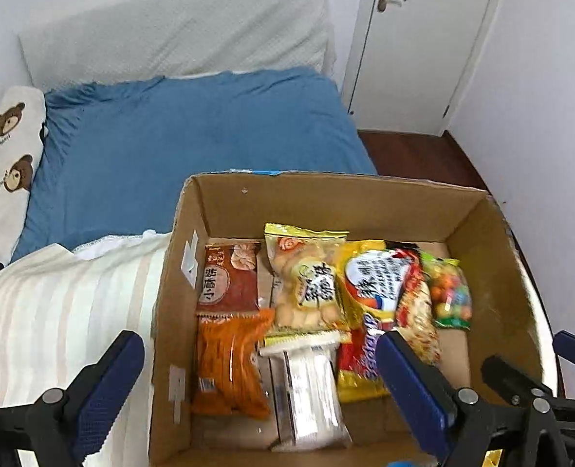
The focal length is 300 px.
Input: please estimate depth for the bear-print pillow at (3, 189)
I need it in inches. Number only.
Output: 26.2
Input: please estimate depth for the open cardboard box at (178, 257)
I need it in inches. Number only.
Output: 9.6
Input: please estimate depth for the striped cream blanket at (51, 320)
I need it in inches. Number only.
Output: 9.8
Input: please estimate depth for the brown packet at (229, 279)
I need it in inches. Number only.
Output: 11.9
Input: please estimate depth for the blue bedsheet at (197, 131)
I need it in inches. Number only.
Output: 39.1
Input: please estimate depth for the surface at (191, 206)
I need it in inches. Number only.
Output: 10.6
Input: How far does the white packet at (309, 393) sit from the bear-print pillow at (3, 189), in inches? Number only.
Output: 44.0
